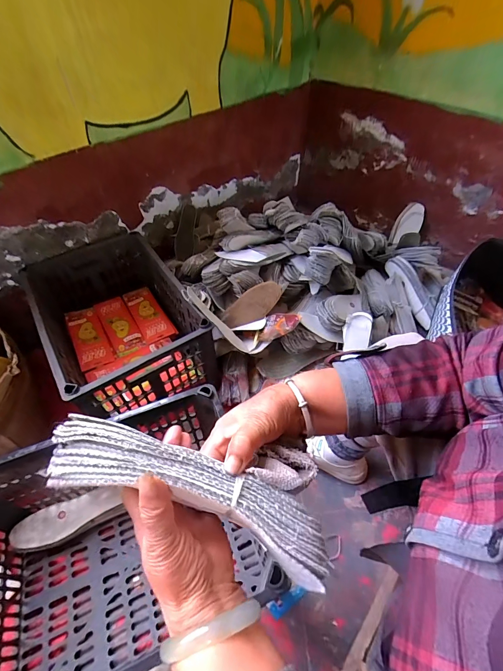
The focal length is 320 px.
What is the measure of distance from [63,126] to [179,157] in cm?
36.6

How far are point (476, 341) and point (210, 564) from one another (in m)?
0.32

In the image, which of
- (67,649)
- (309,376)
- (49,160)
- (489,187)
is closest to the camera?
(309,376)

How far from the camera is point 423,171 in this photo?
114.0cm

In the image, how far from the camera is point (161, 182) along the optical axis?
106.5 cm

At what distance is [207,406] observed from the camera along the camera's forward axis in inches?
24.53

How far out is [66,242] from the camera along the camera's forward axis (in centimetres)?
94.1

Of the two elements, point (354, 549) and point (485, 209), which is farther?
point (485, 209)

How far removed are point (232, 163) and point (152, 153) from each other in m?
0.39

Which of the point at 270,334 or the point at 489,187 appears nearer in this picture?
the point at 270,334

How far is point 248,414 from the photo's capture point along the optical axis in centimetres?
29.8

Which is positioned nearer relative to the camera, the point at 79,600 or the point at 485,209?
the point at 79,600

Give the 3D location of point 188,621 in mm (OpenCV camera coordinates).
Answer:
(-44, 198, 220)

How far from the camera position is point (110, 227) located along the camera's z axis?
1.01 m

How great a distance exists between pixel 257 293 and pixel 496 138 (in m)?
0.83

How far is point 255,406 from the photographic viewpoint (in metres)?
0.30

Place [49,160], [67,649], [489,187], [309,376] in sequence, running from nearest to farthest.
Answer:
[309,376], [67,649], [49,160], [489,187]

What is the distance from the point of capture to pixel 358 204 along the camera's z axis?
137.5cm

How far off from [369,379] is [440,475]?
10.0 cm

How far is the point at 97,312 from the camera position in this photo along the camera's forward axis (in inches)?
40.92

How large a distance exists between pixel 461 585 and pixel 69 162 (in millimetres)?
1082

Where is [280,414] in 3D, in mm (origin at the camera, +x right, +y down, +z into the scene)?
(27, 75, 298)

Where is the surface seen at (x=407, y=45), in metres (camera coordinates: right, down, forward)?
(0.464, -0.865, 0.945)
